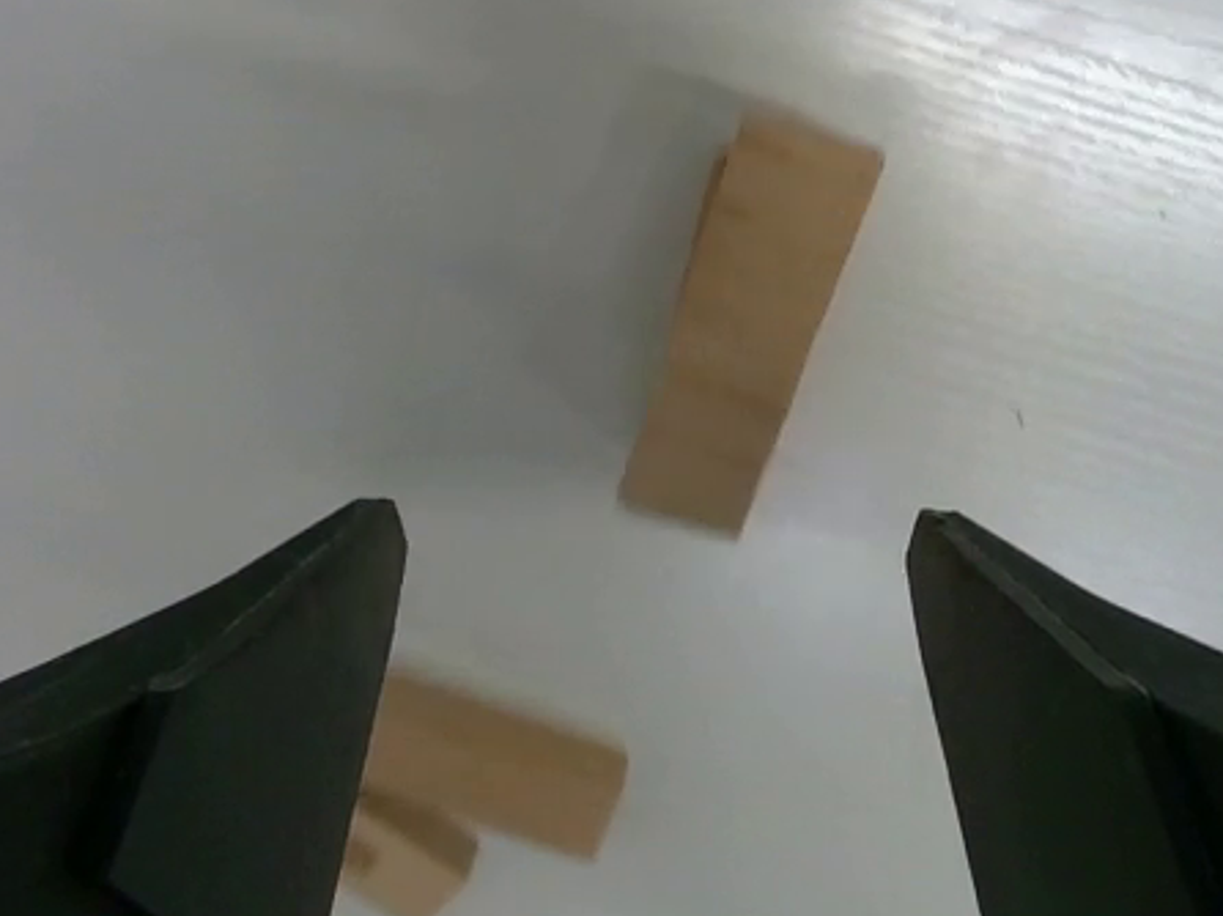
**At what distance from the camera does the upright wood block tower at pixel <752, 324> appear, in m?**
about 0.184 metres

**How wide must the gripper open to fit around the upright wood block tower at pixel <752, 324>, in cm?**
about 2.4 centimetres

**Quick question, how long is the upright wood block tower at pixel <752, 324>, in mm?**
about 76 millimetres

